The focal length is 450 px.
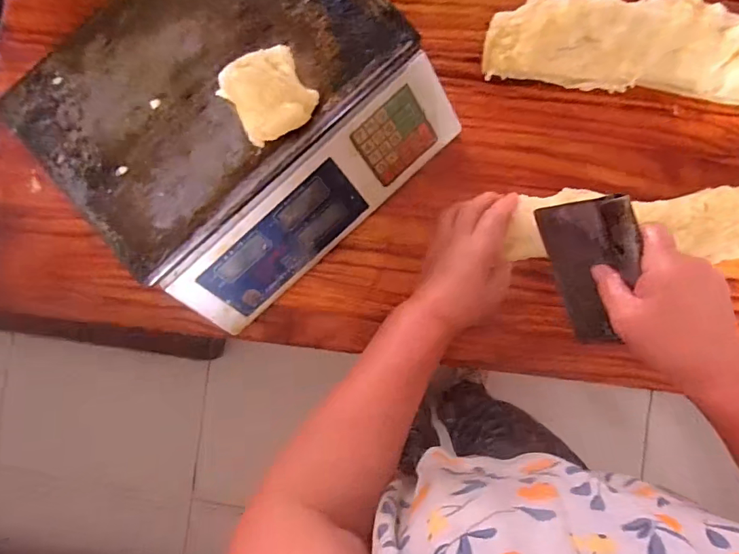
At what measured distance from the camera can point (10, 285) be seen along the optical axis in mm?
574

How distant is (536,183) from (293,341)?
0.323 metres

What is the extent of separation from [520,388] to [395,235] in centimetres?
87.9

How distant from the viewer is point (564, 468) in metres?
0.295

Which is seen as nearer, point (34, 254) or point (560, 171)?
point (560, 171)

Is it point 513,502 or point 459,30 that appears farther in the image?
point 459,30

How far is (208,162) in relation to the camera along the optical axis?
0.412 m

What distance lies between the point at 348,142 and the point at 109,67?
231 millimetres

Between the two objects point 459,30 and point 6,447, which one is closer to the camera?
point 459,30

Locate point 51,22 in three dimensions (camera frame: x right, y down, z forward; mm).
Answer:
(-390, -312, 553)

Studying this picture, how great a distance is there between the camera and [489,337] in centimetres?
50.8

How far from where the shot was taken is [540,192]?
1.608ft

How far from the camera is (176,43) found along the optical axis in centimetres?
41.9

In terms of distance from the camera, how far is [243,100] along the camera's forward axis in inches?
14.65

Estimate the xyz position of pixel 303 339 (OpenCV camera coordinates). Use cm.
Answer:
(-7.6, 7.2, 52.0)

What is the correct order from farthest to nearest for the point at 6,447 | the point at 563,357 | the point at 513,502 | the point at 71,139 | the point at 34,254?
the point at 6,447 → the point at 34,254 → the point at 563,357 → the point at 71,139 → the point at 513,502

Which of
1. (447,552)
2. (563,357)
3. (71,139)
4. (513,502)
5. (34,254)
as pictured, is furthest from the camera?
(34,254)

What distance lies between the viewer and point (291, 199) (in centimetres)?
45.3

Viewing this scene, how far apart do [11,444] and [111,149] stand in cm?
165.4

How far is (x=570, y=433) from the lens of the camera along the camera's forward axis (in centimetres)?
120.8

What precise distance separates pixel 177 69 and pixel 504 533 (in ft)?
1.467

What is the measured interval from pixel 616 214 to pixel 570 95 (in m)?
0.229

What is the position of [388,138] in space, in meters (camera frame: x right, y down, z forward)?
(0.020, -0.142, 0.460)
